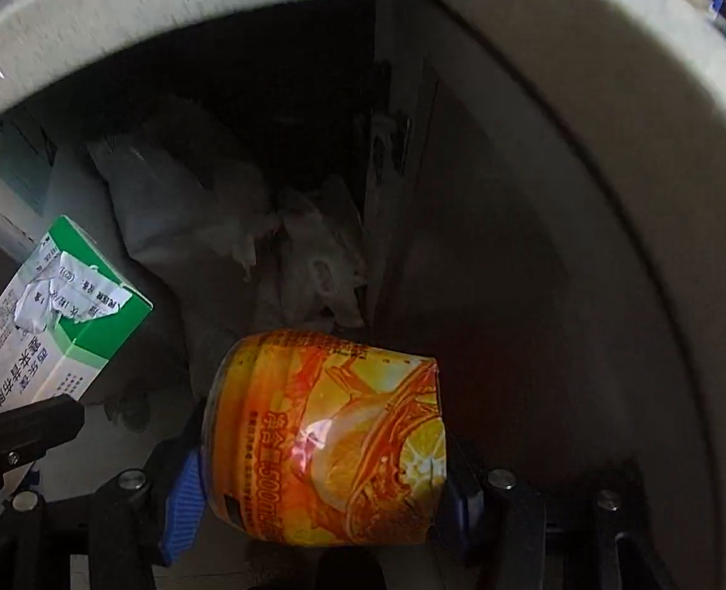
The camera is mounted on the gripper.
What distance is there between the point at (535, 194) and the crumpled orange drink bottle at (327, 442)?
Approx. 12.7 centimetres
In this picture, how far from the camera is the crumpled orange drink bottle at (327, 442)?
Approx. 8.2 centimetres
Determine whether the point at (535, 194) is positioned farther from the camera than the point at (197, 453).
Yes
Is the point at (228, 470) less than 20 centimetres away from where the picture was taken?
Yes
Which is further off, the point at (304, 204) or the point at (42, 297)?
The point at (304, 204)
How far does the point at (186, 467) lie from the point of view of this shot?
Approx. 7.8 centimetres
